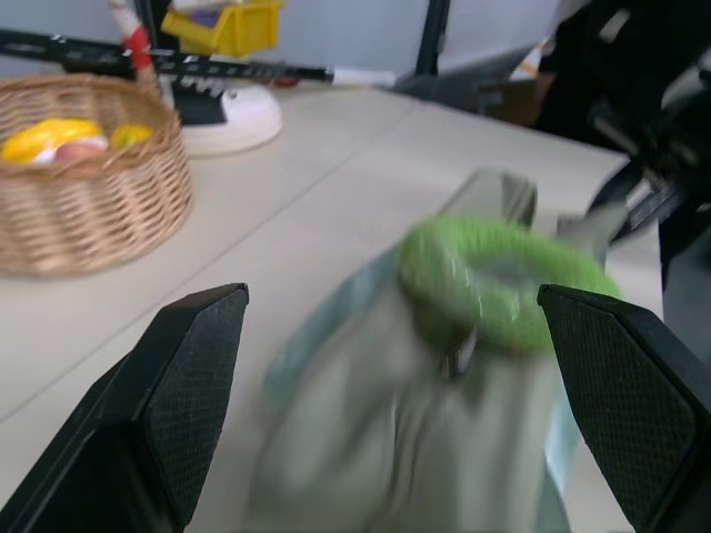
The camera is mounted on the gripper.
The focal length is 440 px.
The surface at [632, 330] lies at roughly 71 mm from the camera.
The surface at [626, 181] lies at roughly 264 mm from the camera.
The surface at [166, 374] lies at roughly 63 mm from the camera.
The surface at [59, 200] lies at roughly 317 mm from the camera.
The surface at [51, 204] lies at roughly 317 mm from the camera.
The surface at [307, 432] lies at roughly 131 mm from the camera.
